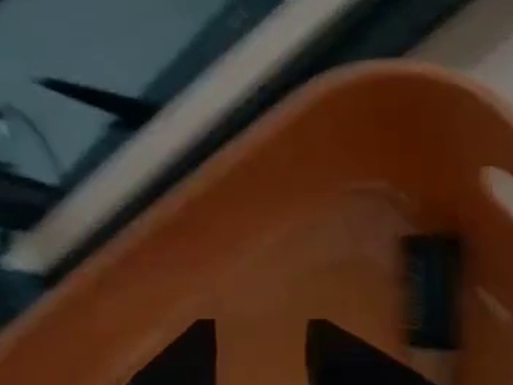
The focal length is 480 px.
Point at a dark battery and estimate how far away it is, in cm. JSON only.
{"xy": [431, 290], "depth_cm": 13.2}
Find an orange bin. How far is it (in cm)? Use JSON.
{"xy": [357, 181], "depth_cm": 14.2}
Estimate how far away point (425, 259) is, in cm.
13.4
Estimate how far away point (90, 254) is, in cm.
16.2
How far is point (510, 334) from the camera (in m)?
0.132
